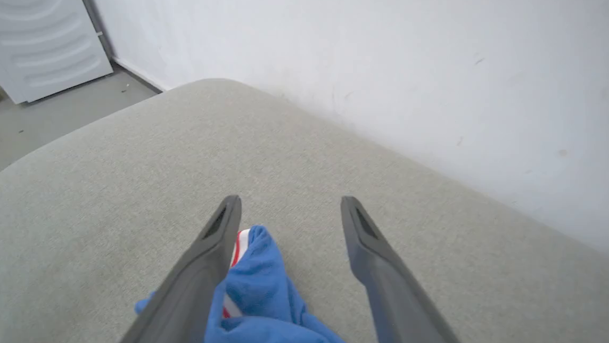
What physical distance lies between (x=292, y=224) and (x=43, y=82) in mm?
1807

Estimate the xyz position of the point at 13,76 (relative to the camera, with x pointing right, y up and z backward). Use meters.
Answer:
(-1.398, 0.463, -1.174)

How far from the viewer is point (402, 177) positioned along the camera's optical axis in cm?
34.6

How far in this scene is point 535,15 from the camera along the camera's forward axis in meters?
0.328

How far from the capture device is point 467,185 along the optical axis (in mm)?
491

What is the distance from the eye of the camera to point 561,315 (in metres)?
0.205

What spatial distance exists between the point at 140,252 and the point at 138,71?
1.427 m

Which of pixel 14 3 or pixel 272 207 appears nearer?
pixel 272 207

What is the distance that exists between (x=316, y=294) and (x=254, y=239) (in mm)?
71

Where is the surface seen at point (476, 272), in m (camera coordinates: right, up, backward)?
(0.157, -0.092, -0.235)

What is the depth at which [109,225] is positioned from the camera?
280 mm

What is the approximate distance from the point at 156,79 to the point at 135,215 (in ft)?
3.862

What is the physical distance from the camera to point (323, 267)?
235 millimetres

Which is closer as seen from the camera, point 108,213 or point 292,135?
point 108,213

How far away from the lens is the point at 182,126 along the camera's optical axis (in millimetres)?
448

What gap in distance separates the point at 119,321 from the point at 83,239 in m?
0.119

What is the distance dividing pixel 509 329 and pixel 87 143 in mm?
597

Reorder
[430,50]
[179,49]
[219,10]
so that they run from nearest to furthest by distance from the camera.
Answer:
[430,50] < [219,10] < [179,49]

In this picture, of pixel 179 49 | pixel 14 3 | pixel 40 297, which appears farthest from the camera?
pixel 14 3

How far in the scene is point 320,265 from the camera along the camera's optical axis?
0.776 feet

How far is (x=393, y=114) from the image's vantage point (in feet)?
1.715

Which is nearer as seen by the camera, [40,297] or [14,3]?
[40,297]

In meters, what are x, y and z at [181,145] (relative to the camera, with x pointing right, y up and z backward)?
(-0.188, 0.041, -0.399)
